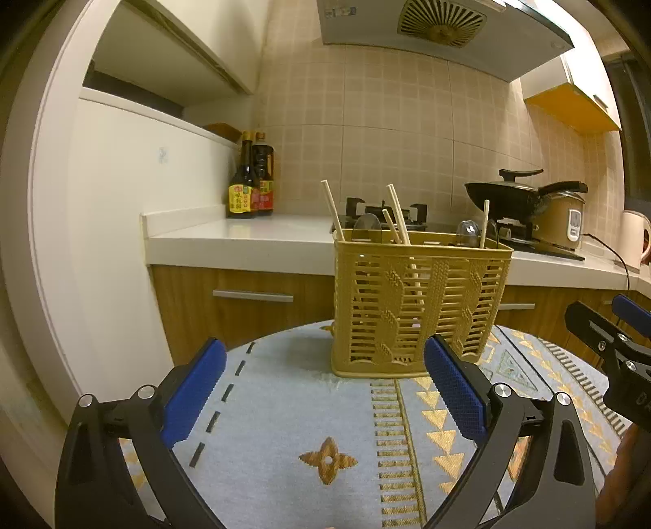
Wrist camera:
### how much deeper in the frame is pixel (435, 157) than pixel (236, 406)
Measure in inches.
25.3 in

### I'd like the distance from the camera to pixel (258, 228). Measure in inches.
19.8 in

### From this vantage point, how far off is pixel (475, 381)? Measure in inches.
2.6 in

### Where along the depth axis is pixel (278, 195), counting from the camera? Measure in inches.
36.3 in

### Let me know the depth of pixel (228, 309). Measure in inches.
16.4 in

### Is it more than 9 in from the camera to pixel (207, 314)? (Y/N)
Y

